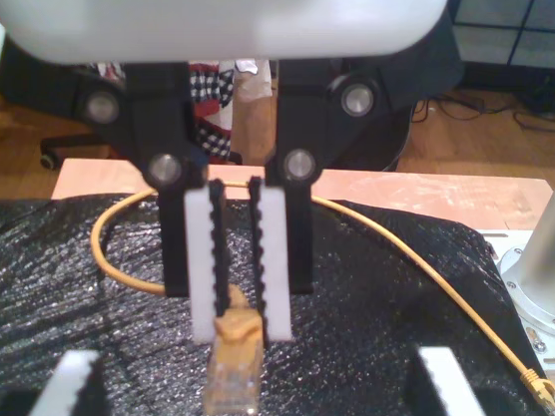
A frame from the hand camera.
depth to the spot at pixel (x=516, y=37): 8 feet.
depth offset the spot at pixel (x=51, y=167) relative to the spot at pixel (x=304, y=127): 6 feet.
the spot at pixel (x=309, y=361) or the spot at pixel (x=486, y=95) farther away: The spot at pixel (x=486, y=95).
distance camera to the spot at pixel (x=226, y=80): 4 feet.
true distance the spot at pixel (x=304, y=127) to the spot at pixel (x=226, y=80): 4 feet.
